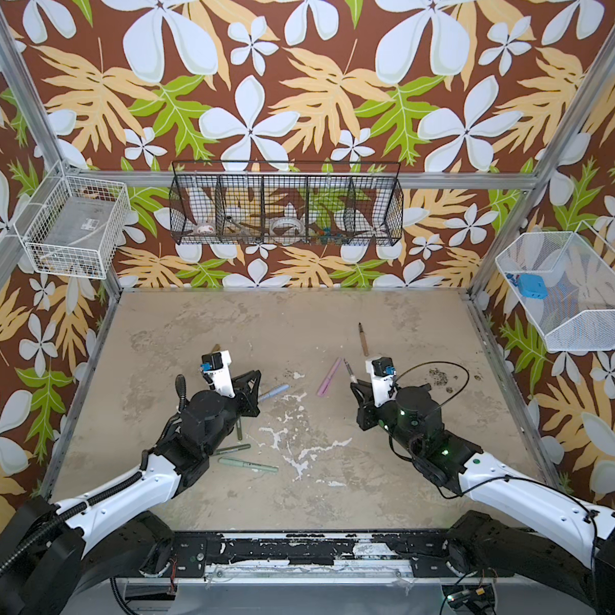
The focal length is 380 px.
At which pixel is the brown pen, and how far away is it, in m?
(363, 342), 1.096 m
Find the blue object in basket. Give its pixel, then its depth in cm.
(530, 285), 87.5 cm
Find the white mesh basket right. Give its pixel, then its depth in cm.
(581, 298), 82.2 cm
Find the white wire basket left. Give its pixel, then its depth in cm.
(75, 226), 87.7 cm
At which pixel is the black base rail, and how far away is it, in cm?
(424, 553), 75.9 cm
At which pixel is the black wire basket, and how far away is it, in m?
(264, 202), 0.984 m
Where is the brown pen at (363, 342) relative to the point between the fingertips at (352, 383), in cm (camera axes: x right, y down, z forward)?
8.7, -8.1, 27.4
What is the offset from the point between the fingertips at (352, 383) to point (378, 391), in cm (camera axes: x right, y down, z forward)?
2.8, -0.1, -10.7
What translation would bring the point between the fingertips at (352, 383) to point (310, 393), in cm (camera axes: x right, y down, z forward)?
-7.8, 5.0, 16.5
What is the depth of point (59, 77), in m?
0.791
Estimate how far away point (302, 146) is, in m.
0.894
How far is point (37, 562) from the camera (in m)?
0.451
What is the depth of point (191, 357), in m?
1.060
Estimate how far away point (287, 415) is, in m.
0.951
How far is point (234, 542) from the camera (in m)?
0.773
